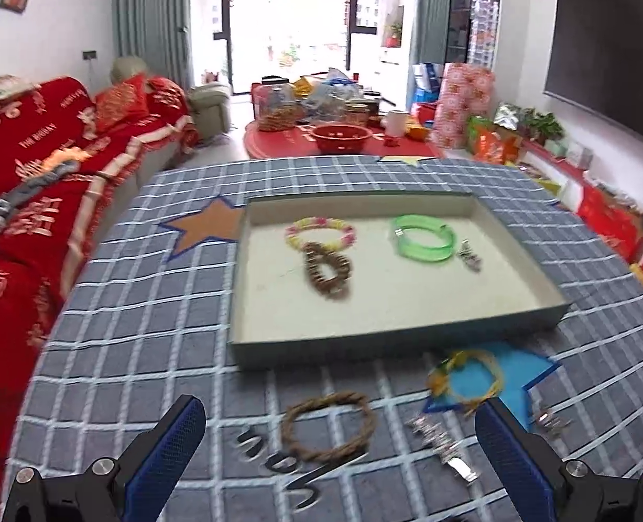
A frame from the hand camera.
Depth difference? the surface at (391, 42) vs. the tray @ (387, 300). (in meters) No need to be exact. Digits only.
3.42
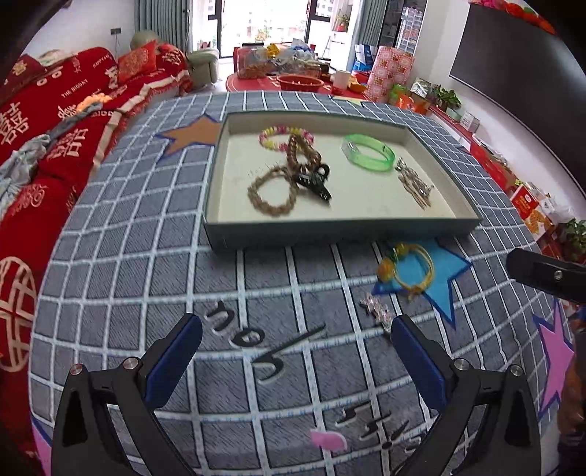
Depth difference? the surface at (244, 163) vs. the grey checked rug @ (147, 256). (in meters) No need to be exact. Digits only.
0.08
